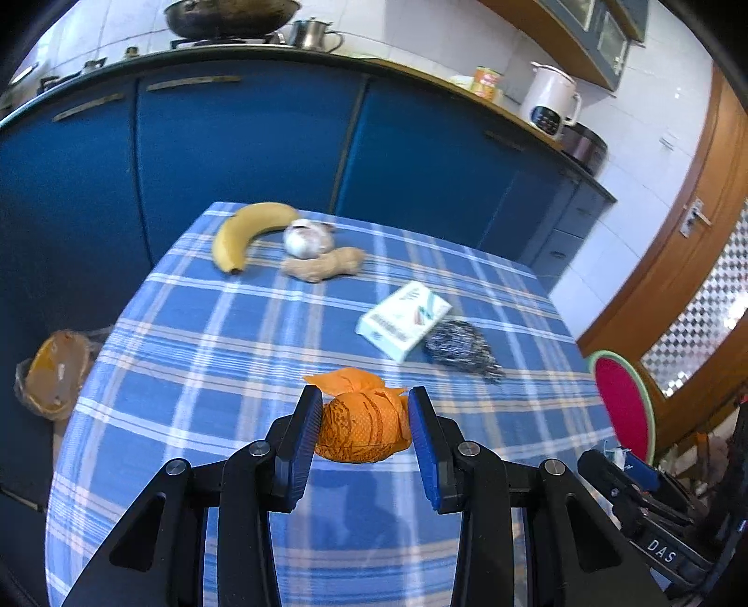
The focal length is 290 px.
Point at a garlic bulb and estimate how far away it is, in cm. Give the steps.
Position in the image: (306, 238)
Endpoints: (283, 239), (333, 239)
Apparent span = 333 - 283 = 50 px
Physical span ≈ 5.5 cm
Distance from the camera = focal length * physical span / apparent span = 290 * 5.5 / 50 = 31.9 cm
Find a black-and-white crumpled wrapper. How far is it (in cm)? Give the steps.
Position in the image: (461, 348)
Endpoints: (458, 371), (473, 326)
Apparent span = sqrt((473 - 458)^2 + (371 - 326)^2) = 47 px
Physical span ≈ 4.1 cm
Distance from the camera = focal length * physical span / apparent span = 290 * 4.1 / 47 = 25.3 cm
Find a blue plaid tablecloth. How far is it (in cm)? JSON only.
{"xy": [211, 327], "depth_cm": 21.9}
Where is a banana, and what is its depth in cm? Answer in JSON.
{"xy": [243, 234], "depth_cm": 28.6}
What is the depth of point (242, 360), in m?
0.21
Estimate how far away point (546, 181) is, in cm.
69.2
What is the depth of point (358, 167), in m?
0.50
